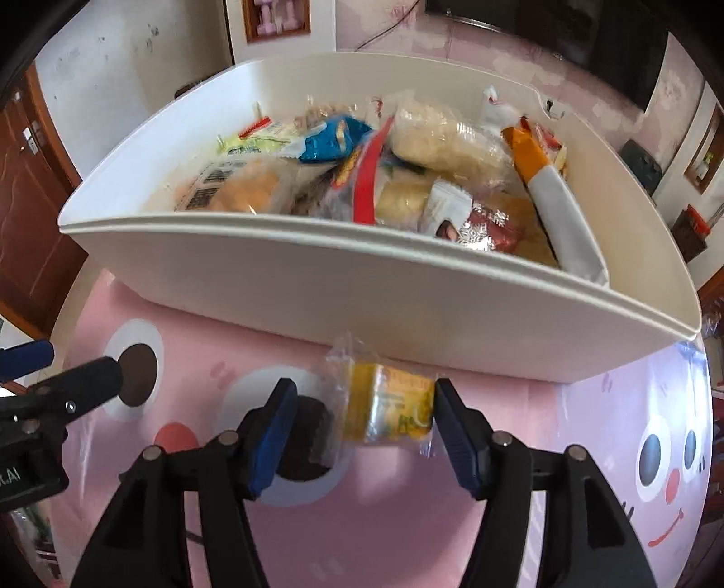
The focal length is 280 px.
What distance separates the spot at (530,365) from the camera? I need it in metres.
0.101 metres.
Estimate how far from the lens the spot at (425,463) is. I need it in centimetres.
10.9 centimetres.
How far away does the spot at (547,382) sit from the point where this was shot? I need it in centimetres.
12.5 centimetres.
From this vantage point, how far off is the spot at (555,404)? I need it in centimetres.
11.9 centimetres.
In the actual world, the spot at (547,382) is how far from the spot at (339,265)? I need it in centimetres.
13.4 centimetres.
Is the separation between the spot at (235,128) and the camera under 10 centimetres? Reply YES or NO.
NO.
